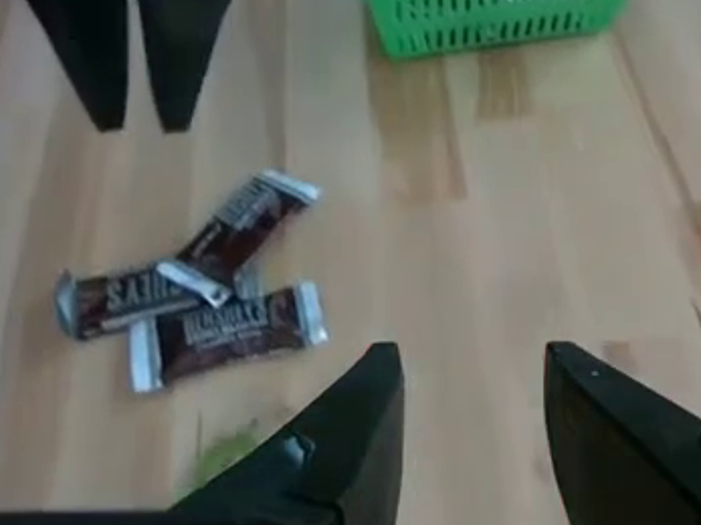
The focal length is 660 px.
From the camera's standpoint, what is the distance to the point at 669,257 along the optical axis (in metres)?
0.28

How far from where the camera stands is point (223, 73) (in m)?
0.37

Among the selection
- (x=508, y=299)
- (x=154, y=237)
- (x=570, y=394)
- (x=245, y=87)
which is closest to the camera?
(x=570, y=394)

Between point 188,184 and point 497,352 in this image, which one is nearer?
point 497,352

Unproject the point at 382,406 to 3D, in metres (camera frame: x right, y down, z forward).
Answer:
(0.004, 0.017, 0.080)

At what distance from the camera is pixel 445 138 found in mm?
328

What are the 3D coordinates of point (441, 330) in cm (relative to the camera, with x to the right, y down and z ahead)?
(3.9, 2.8, 27.6)

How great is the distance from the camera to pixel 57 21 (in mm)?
246

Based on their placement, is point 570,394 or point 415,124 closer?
point 570,394

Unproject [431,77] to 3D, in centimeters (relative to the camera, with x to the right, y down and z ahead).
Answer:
(4.4, -9.9, 35.1)

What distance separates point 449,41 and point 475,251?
0.13 m

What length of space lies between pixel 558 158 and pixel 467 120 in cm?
5.1

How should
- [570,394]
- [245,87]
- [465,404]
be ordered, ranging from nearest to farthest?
[570,394] → [465,404] → [245,87]

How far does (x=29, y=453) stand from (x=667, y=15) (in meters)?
0.38

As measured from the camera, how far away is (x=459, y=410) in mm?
257

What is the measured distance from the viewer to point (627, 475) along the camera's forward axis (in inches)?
2.82

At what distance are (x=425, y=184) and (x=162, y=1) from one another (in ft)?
0.47

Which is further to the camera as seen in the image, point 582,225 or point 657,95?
point 657,95

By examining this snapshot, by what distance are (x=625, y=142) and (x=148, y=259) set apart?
0.23 metres

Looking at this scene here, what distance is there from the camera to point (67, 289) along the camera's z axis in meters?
0.30

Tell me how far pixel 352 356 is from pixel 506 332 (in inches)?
2.56

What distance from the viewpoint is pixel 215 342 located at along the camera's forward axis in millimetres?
276

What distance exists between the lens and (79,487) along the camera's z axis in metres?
0.26
